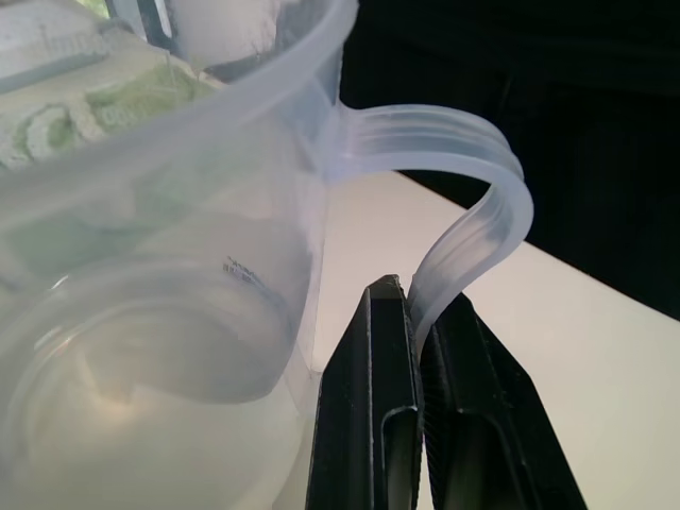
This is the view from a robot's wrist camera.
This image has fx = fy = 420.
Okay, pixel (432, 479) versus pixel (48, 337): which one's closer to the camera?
pixel (432, 479)
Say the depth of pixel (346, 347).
69 mm
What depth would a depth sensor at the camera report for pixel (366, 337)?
69 mm
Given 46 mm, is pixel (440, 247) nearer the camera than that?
nope
